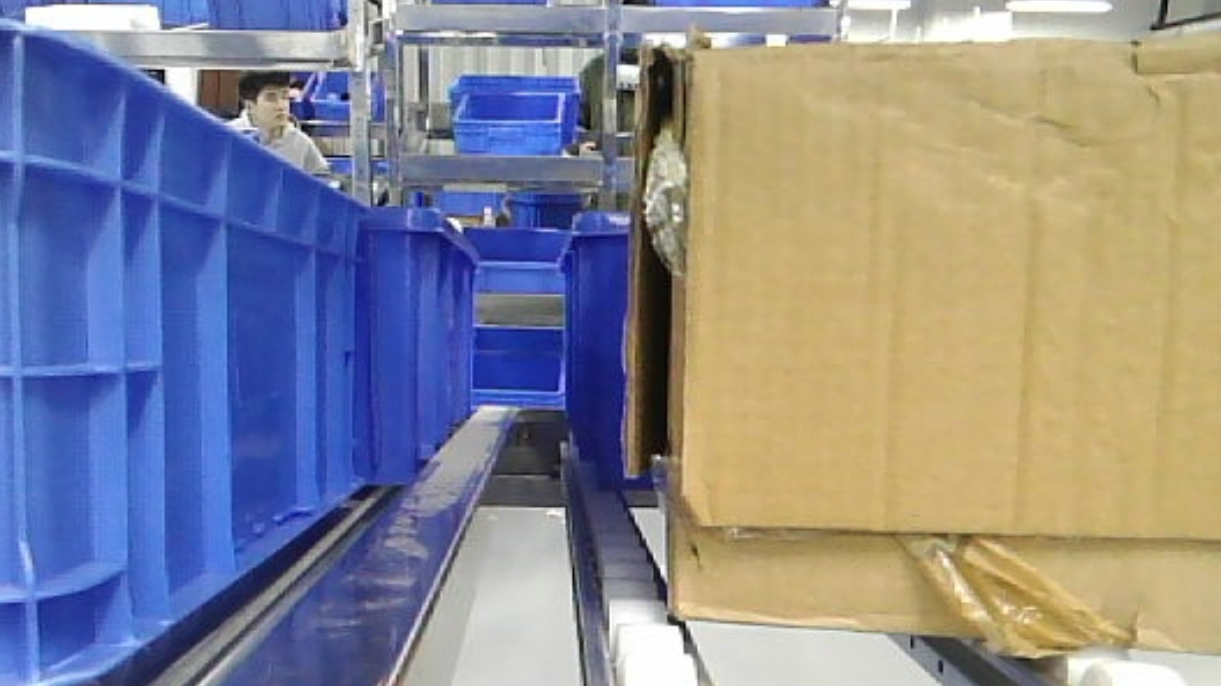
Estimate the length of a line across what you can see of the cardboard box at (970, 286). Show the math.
Real size ≈ 18.9 cm
Edges: (970, 45), (970, 636)
Apparent size = 636 - 45 = 591 px
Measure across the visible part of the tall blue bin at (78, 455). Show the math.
Real size ≈ 15.8 cm
Edges: (78, 42), (78, 682)
Apparent size = 682 - 42 = 640 px
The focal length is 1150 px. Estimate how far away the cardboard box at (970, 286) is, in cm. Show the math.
Depth = focal length × real size / apparent size = 1150 × 18.9 / 591 = 36.8 cm
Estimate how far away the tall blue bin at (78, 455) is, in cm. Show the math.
Depth = focal length × real size / apparent size = 1150 × 15.8 / 640 = 28.4 cm
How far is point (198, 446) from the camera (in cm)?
38.4
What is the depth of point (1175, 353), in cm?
36.6
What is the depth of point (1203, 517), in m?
0.371
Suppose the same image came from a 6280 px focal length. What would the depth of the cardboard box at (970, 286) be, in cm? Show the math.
Depth = focal length × real size / apparent size = 6280 × 18.9 / 591 = 200.8 cm
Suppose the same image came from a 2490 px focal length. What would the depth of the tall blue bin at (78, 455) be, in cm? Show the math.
Depth = focal length × real size / apparent size = 2490 × 15.8 / 640 = 61.5 cm
